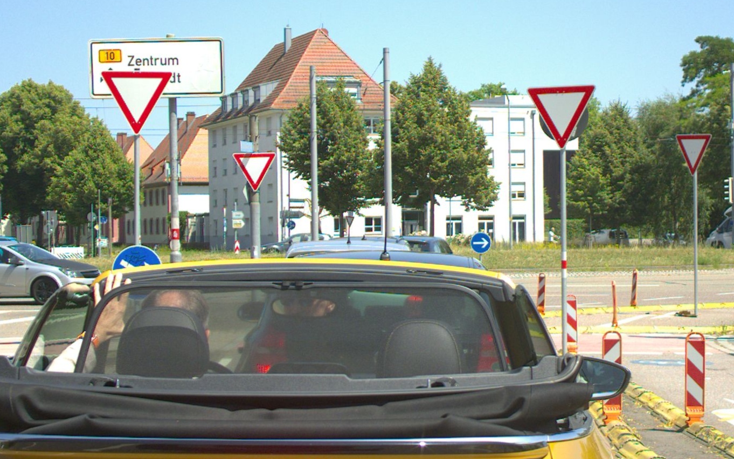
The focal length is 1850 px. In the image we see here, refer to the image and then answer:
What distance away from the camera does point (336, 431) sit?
375cm

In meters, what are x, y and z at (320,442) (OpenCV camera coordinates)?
(-0.09, 0.42, 3.69)

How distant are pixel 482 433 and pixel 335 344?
36.6 inches

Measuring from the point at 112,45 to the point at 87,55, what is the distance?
0.37 meters

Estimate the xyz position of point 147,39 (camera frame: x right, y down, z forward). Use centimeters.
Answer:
(-301, -259, 2552)

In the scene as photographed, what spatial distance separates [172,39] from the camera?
25.5 metres

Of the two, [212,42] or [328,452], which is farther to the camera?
[212,42]

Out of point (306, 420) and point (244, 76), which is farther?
point (244, 76)

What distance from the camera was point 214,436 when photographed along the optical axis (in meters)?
3.66

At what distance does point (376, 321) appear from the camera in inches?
183

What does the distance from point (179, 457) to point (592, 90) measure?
18.2m

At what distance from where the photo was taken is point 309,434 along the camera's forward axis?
3.65 m

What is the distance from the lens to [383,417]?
12.3ft

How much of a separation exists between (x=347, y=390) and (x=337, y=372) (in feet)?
0.17

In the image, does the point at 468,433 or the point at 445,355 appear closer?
the point at 468,433

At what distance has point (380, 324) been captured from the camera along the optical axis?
15.2 ft

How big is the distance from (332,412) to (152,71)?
22.0m

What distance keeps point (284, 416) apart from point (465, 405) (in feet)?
1.23

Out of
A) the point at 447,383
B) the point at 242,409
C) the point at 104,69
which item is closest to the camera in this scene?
the point at 242,409

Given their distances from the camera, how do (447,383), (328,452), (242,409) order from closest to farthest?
(328,452), (242,409), (447,383)

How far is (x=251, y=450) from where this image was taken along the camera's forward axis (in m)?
3.58

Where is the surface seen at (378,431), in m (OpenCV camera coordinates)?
(0.02, 0.40, 3.71)

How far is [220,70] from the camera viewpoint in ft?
84.0
